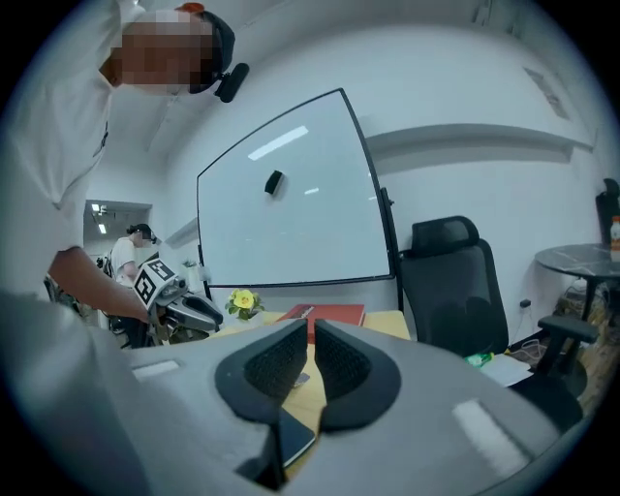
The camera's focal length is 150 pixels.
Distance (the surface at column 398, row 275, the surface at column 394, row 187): 51.0 centimetres
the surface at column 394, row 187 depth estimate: 71.1 centimetres
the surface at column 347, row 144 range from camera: 52.3 centimetres
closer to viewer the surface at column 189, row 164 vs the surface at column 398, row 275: The surface at column 398, row 275
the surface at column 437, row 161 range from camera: 59.8 centimetres
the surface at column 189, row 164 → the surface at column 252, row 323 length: 205.0 centimetres
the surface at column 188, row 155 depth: 138.5 centimetres
